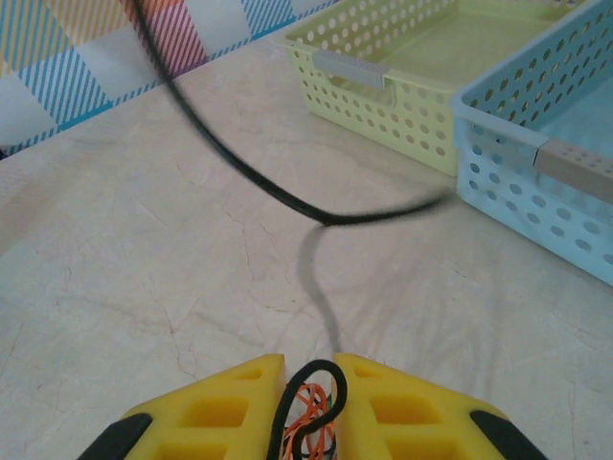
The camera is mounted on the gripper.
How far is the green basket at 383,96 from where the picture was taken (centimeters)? The green basket at 383,96 sits about 29.1 cm away.
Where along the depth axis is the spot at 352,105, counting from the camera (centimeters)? 33.5 cm, roughly.
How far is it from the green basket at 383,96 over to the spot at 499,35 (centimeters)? Roughly 23.8 cm.
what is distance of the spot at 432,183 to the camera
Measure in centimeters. Looks like 30.0 cm.
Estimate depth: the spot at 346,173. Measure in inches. 13.1 in from the camera.
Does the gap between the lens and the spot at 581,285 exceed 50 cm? No.
